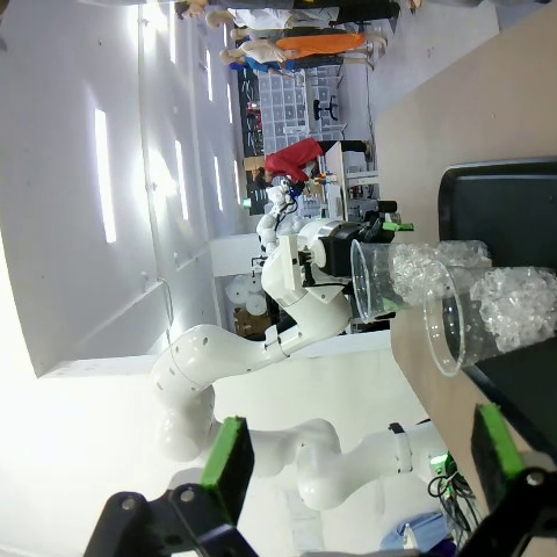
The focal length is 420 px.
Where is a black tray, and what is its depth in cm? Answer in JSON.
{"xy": [542, 211], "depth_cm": 32.8}
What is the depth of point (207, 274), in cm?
555.3
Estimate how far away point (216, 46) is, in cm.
598.6
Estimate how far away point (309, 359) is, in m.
1.898
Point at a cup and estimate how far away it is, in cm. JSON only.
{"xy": [485, 313], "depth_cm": 28.8}
